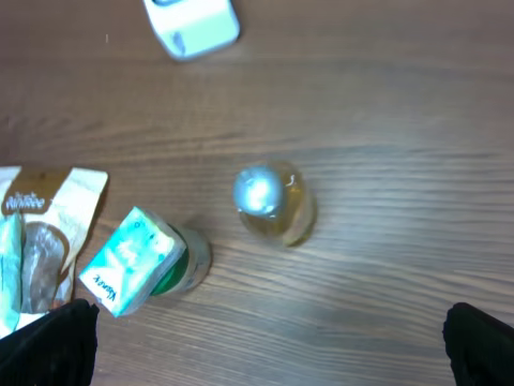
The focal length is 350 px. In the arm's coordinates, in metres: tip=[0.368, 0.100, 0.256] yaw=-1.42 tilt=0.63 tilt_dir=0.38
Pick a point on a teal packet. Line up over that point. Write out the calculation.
Teal packet: at (140, 252)
Spot straight below the gripper: (323, 274)
Gap right in the image ≈ -0.138 m
Gap up in the image ≈ 0.020 m
Image right, in the arm's axes = (cos(yaw), sin(yaw)) = (cos(-1.42), sin(-1.42)) = (0.150, -0.989)
Image up, in the arm's axes = (-sin(yaw), cos(yaw)) = (0.989, 0.150)
Move = gap right × image right + gap up × image up = -0.138 × (0.150, -0.989) + 0.020 × (0.989, 0.150) = (-0.001, 0.139) m
Goal = tip + move = (0.368, 0.100) + (-0.001, 0.139) = (0.367, 0.239) m
Distance to move = √((-0.001)² + 0.139²) = 0.139 m
Lined up to begin with (within 0.02 m)? 0.139 ≥ 0.02, so no
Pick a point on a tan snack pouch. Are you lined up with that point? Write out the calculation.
Tan snack pouch: at (53, 196)
Spot straight below the gripper: (323, 274)
Gap right in the image ≈ -0.299 m
Gap up in the image ≈ 0.082 m
Image right, in the arm's axes = (cos(yaw), sin(yaw)) = (cos(-1.42), sin(-1.42)) = (0.150, -0.989)
Image up, in the arm's axes = (-sin(yaw), cos(yaw)) = (0.989, 0.150)
Move = gap right × image right + gap up × image up = -0.299 × (0.150, -0.989) + 0.082 × (0.989, 0.150) = (0.036, 0.308) m
Goal = tip + move = (0.368, 0.100) + (0.036, 0.308) = (0.404, 0.408) m
Distance to move = √(0.036² + 0.308²) = 0.310 m
Lined up (within 0.02 m)? 0.310 ≥ 0.02, so no
